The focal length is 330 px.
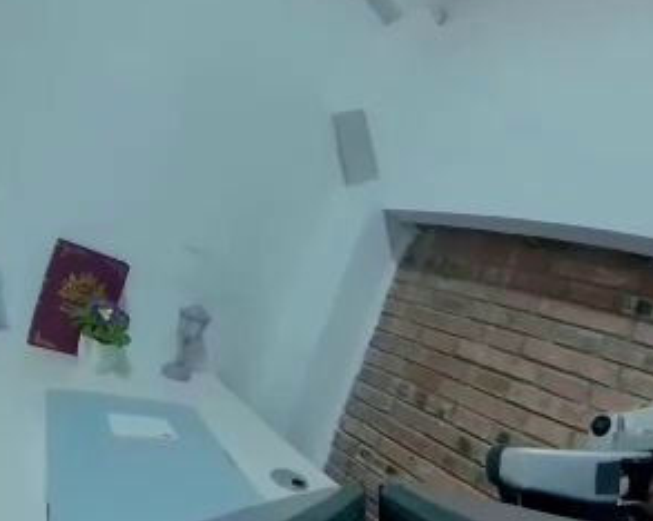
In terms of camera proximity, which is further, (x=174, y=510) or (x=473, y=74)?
(x=473, y=74)

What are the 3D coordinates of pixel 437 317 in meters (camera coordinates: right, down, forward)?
(0.322, 0.160, 0.924)

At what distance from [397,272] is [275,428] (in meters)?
0.628

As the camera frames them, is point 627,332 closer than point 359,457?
Yes

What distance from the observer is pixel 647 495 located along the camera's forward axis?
0.111 metres

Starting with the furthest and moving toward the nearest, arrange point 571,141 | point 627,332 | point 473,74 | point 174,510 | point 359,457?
point 473,74, point 359,457, point 571,141, point 627,332, point 174,510

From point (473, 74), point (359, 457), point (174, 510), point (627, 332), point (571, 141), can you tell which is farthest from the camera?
point (473, 74)

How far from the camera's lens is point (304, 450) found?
3.039ft

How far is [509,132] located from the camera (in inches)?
32.80

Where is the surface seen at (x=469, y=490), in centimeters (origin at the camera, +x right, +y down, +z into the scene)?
(34.4, 55.9, 65.1)

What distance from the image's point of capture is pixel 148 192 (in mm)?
748

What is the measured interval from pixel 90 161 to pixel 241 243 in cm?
41.4

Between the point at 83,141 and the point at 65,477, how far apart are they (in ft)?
2.127

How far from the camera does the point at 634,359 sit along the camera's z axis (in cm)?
53.4

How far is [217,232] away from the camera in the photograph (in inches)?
34.01

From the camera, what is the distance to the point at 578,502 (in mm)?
123

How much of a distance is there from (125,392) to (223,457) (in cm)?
27.9

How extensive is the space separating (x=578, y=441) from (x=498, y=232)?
0.599 metres

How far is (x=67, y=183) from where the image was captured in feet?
2.077

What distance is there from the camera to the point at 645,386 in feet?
1.625

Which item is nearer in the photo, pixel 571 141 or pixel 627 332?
pixel 627 332

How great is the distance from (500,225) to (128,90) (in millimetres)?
933

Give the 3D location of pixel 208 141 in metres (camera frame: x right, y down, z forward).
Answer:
(-0.293, -0.300, 0.823)
